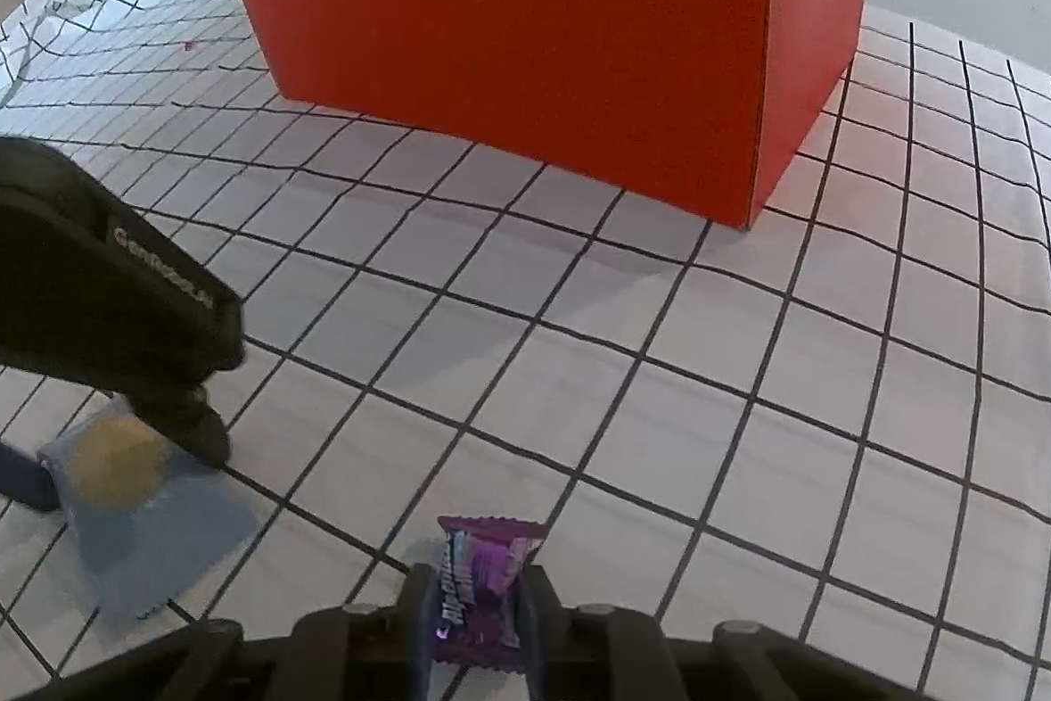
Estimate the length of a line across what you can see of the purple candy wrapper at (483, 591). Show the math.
Actual size ~ 3.3 cm
Opposite edges: (473, 665), (493, 518)
Size in the image = sqrt((493 - 473)**2 + (665 - 518)**2) = 148 px
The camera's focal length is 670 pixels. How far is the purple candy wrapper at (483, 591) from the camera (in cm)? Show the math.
Distance = focal length * actual size / size in the image = 670 * 3.3 / 148 = 14.9 cm
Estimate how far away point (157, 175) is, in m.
0.328
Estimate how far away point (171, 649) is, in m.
0.078
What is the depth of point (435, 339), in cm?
22.4
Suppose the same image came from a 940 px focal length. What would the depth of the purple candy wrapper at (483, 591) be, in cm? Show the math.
Distance = focal length * actual size / size in the image = 940 * 3.3 / 148 = 21.0 cm
